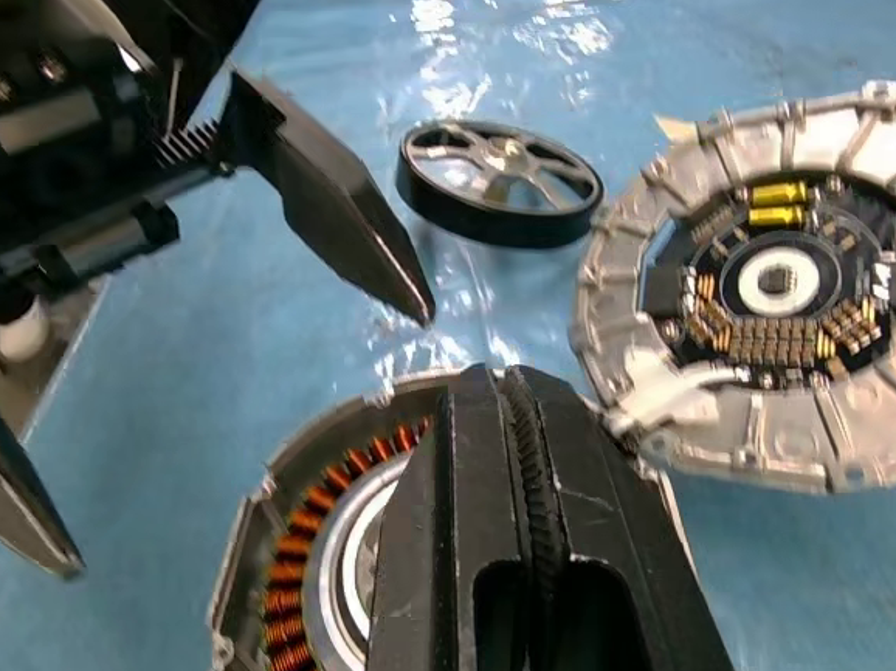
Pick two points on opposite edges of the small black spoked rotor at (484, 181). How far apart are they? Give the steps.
Real size ≈ 7.7 cm
Opposite edges: (398, 160), (594, 209)
Apparent size = √((594 - 398)² + (209 - 160)²) = 202 px
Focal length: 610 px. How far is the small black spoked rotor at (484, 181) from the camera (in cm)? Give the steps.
Distance from the camera = focal length · real size / apparent size = 610 · 7.7 / 202 = 23.3 cm
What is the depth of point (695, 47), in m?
0.386
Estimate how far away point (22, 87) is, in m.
0.121
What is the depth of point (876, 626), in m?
0.129
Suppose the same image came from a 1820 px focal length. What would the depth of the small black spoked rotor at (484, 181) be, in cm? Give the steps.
Distance from the camera = focal length · real size / apparent size = 1820 · 7.7 / 202 = 69.4 cm
